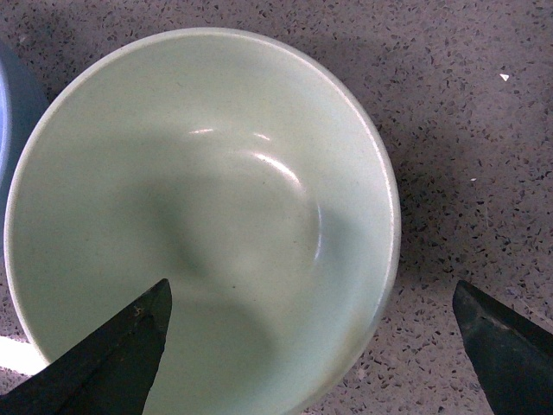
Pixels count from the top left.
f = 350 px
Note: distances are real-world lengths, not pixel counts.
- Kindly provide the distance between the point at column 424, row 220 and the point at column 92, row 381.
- Approx. 140 mm.
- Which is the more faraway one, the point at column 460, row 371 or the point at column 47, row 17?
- The point at column 47, row 17.
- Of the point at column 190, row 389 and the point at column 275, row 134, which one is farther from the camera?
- The point at column 275, row 134.
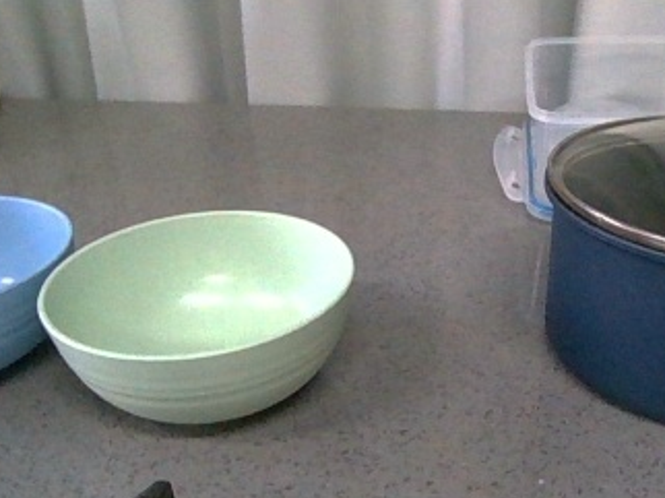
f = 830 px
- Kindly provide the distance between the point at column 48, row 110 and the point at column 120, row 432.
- Approx. 532 mm.
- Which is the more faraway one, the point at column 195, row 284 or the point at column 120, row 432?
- The point at column 195, row 284.
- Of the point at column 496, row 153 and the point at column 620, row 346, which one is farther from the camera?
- The point at column 496, row 153.
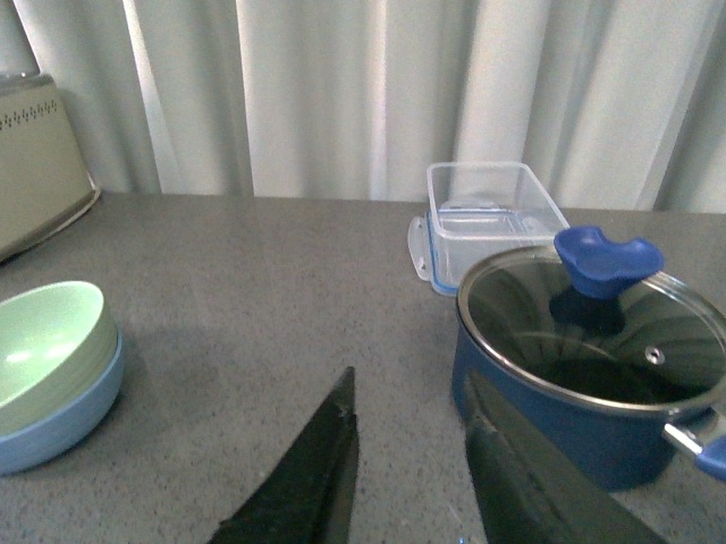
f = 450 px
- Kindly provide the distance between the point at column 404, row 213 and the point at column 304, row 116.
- Approx. 199 mm.
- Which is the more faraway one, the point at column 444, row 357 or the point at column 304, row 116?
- The point at column 304, row 116.
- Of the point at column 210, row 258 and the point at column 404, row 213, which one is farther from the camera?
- The point at column 404, row 213.
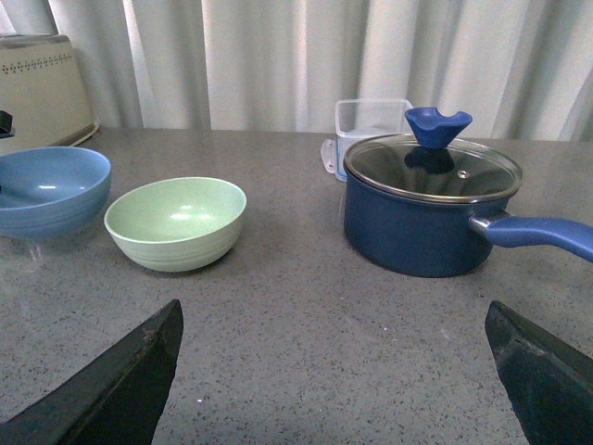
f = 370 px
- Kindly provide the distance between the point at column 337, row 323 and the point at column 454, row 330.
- Approx. 95 mm.
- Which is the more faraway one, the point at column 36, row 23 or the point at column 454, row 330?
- The point at column 36, row 23.
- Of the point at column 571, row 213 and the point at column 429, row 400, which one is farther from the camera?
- The point at column 571, row 213.
